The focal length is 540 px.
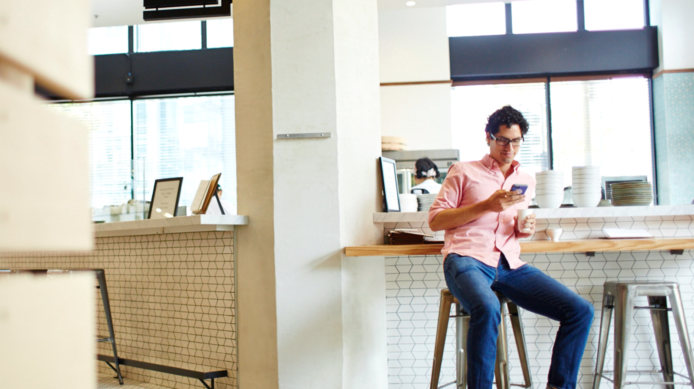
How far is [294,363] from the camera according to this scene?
269 centimetres

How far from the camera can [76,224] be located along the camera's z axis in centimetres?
49

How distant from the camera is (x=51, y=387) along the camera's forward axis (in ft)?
1.55

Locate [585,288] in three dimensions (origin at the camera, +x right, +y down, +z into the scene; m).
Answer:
(1.28, 0.51, 2.93)

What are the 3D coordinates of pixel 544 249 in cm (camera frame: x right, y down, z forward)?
(91, 25, 252)

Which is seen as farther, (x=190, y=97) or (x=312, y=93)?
(x=190, y=97)

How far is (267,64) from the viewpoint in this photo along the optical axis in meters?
2.86

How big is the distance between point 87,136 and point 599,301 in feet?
9.71

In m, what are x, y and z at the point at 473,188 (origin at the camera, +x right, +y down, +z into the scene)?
(0.57, -0.03, 2.45)

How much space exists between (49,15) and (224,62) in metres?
6.63

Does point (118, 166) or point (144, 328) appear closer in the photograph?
point (144, 328)

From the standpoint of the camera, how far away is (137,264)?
3.57 meters

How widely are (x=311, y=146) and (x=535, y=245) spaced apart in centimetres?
118

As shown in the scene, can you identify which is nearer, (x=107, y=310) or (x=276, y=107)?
(x=276, y=107)

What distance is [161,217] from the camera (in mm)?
3697

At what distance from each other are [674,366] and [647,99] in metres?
4.54

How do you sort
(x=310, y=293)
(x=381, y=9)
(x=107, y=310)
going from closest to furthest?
1. (x=310, y=293)
2. (x=107, y=310)
3. (x=381, y=9)

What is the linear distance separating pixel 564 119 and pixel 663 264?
395 centimetres

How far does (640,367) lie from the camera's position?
2.90 metres

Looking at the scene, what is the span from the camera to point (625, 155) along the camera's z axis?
6453 millimetres

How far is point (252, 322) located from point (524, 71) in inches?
192

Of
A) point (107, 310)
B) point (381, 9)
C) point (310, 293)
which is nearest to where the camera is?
point (310, 293)

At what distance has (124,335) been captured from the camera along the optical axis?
3695mm
